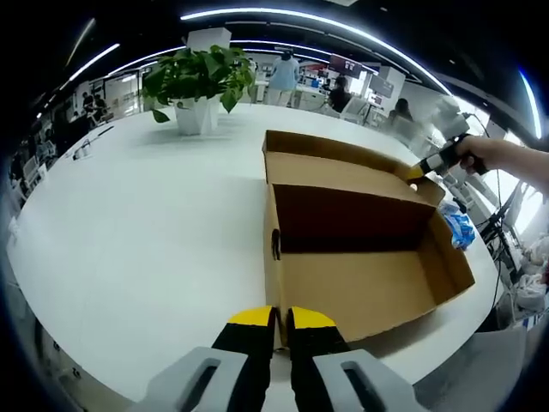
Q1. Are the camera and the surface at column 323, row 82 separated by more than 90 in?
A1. yes

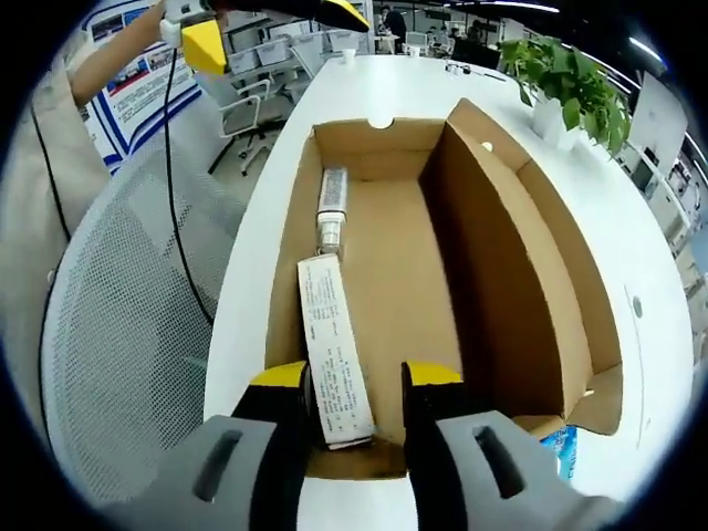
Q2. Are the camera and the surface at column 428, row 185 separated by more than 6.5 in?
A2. yes

